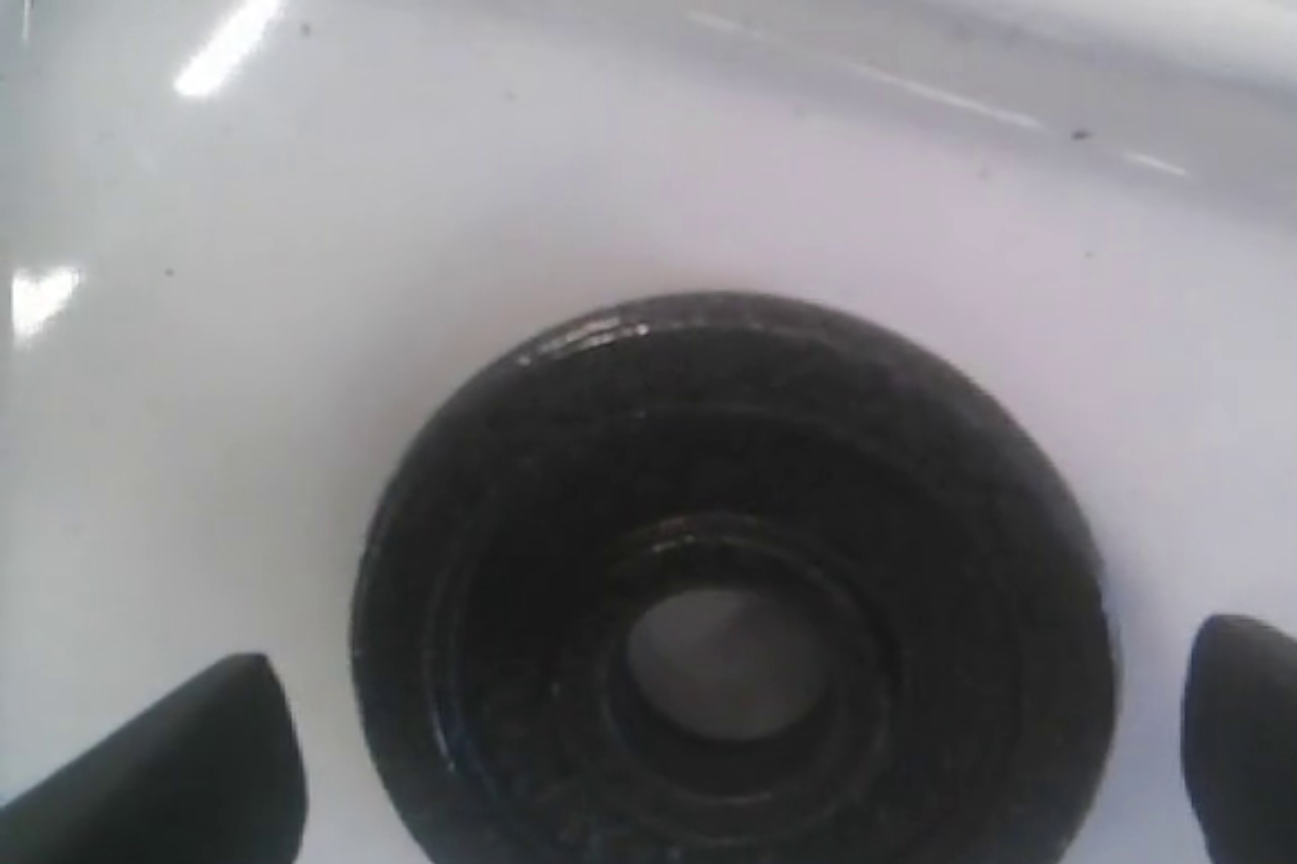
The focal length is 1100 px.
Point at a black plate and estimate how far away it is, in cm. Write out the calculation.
Position in the image: (730, 651)
Edge pixels: (353, 650), (1111, 650)
Apparent size = 1111 - 353 = 758 px
Actual size ≈ 8.8 cm
Distance from the camera = focal length · actual size / apparent size = 1100 · 8.8 / 758 = 12.8 cm
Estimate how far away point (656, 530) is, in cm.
12.7
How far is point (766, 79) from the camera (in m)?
0.129
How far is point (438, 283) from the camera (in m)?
0.138
